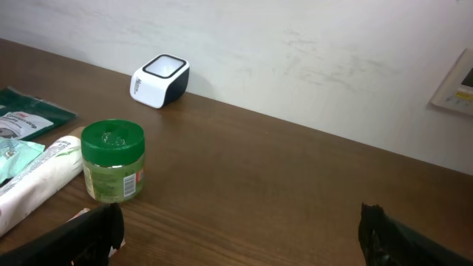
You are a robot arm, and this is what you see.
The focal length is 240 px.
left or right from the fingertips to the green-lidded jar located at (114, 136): left
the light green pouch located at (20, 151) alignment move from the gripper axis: 245 mm left and 62 mm down
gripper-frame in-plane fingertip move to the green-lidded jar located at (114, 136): 137 mm left and 45 mm down
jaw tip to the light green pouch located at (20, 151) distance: 301 mm
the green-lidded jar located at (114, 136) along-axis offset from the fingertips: 170 mm
